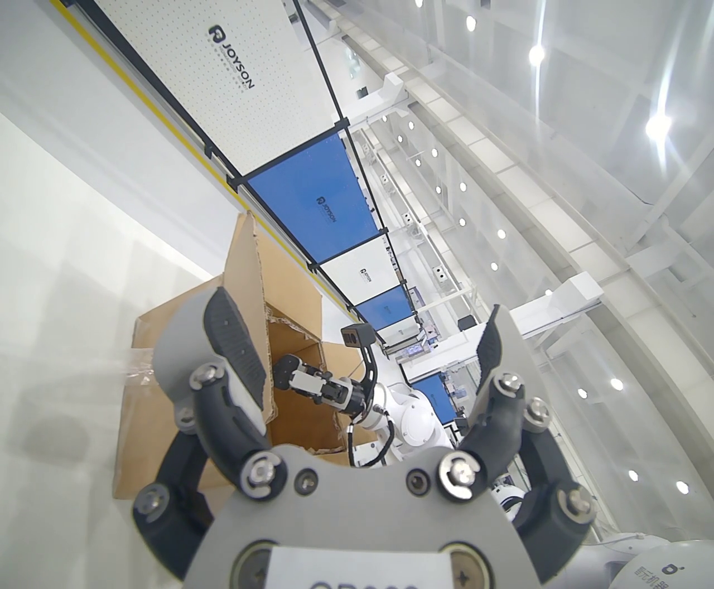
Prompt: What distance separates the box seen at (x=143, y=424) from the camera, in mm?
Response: ~307 millimetres

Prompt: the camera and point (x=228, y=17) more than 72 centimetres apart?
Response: yes

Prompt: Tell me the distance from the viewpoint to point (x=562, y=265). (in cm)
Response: ~714.5 centimetres

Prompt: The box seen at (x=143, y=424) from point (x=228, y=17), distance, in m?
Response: ~2.247 metres

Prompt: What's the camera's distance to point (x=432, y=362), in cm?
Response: ~737.6 centimetres

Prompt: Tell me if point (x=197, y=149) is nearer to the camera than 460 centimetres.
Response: yes

